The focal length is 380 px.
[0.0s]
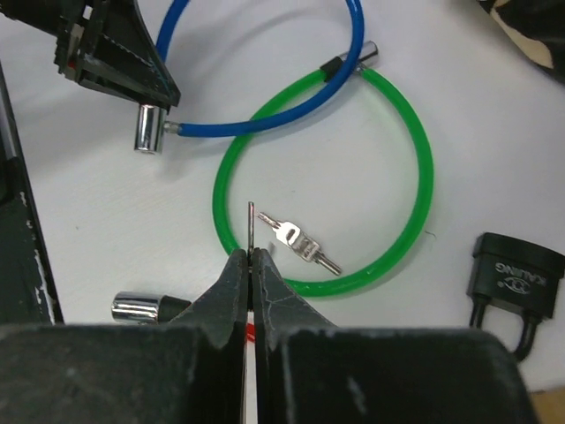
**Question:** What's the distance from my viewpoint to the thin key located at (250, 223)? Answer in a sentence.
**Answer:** The distance between the lens and the thin key located at (250, 223) is 33.0 cm.

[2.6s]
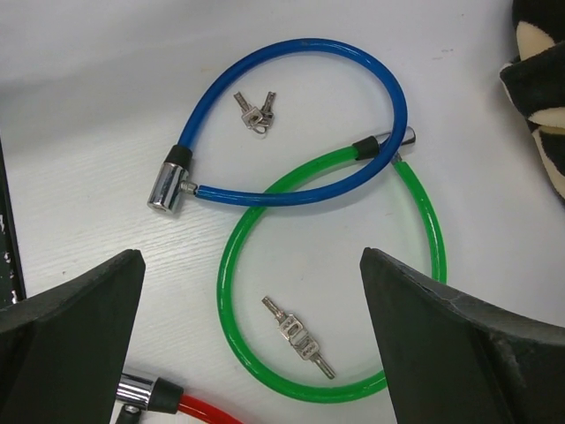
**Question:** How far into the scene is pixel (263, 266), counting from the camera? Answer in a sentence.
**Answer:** In camera coordinates, pixel (263, 266) has a depth of 33.3 cm.

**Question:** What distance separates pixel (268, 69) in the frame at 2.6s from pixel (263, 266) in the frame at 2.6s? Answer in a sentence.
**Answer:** The real-world distance between pixel (268, 69) in the frame at 2.6s and pixel (263, 266) in the frame at 2.6s is approximately 20.0 cm.

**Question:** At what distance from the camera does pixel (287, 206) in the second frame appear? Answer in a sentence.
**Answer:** Measured from the camera, pixel (287, 206) in the second frame is 33.0 cm away.

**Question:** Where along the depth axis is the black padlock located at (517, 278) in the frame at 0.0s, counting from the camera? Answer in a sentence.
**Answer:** The black padlock located at (517, 278) in the frame at 0.0s sits 27.8 cm from the camera.

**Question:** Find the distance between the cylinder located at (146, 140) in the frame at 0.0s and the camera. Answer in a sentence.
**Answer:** The cylinder located at (146, 140) in the frame at 0.0s lies at roughly 33.1 cm from the camera.

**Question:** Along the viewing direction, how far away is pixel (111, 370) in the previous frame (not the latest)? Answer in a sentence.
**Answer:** Pixel (111, 370) in the previous frame (not the latest) has a depth from the camera of 3.1 cm.

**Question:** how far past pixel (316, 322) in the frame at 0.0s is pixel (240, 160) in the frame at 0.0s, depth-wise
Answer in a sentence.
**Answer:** Along the optical axis, pixel (240, 160) in the frame at 0.0s is offset behind pixel (316, 322) in the frame at 0.0s by 28.1 cm.

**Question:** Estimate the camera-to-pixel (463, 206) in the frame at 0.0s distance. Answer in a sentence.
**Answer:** Along the camera's viewing axis, pixel (463, 206) in the frame at 0.0s is 32.9 cm out.

